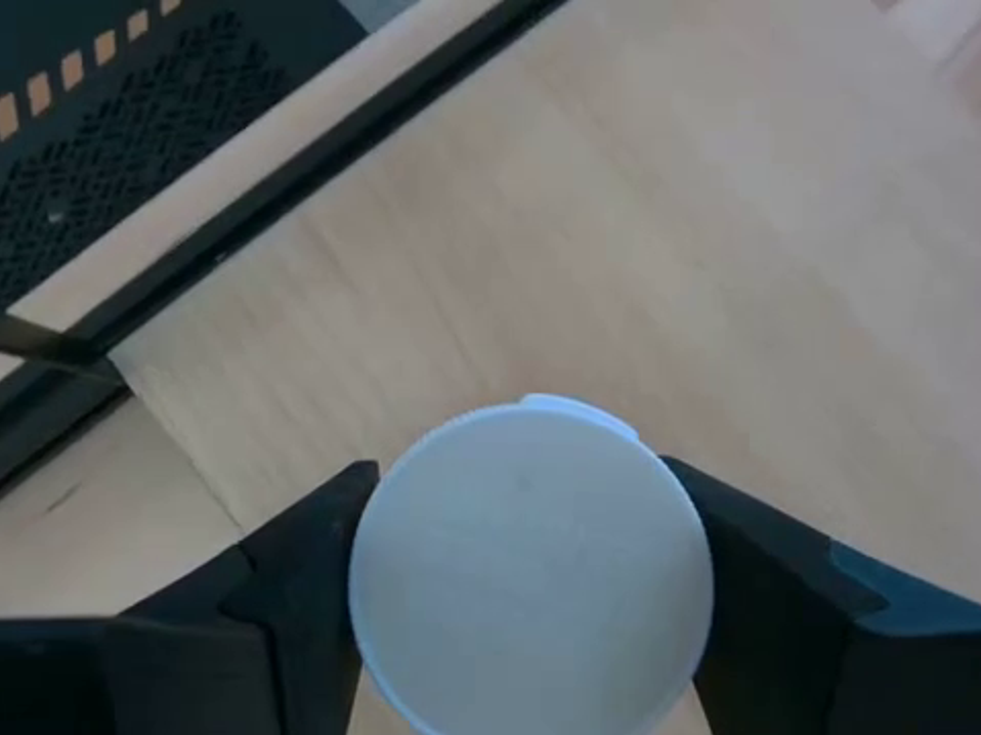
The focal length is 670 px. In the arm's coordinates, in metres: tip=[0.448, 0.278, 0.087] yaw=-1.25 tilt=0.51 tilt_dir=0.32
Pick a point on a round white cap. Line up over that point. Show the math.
Round white cap: pixel (529, 568)
Spot straight below the gripper: (509, 491)
Gap right in the picture ≈ 0.000 m
Gap up in the picture ≈ -0.009 m
Picture right, in the arm's axes = (cos(yaw), sin(yaw)) = (cos(-1.25), sin(-1.25)) = (0.315, -0.949)
Picture up, in the arm's axes = (-sin(yaw), cos(yaw)) = (0.949, 0.315)
Move = gap right * picture right + gap up * picture up = 0.000 * (0.315, -0.949) + (-0.009) * (0.949, 0.315) = (-0.009, -0.003) m
Goal = tip + move = (0.448, 0.278) + (-0.009, -0.003) = (0.439, 0.275) m
Distance to move = sqrt((-0.009)^2 + (-0.003)^2) = 0.009 m
Lined up already (within 0.02 m)? 0.009 < 0.02, so yes
